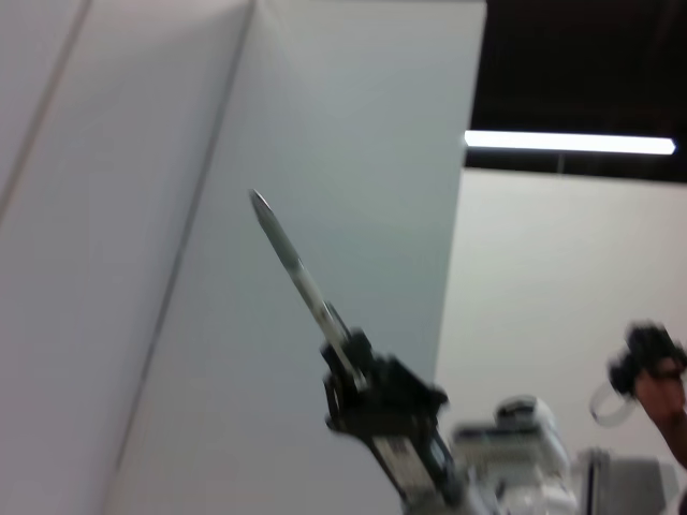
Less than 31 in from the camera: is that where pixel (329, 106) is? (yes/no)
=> No
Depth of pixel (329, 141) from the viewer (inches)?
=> Approximately 40.0 in
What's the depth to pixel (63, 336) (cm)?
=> Approximately 70.3 cm
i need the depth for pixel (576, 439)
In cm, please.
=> Approximately 251.0 cm
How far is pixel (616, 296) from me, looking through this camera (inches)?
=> Approximately 105.4 in
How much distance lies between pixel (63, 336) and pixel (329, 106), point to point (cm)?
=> Approximately 54.4 cm
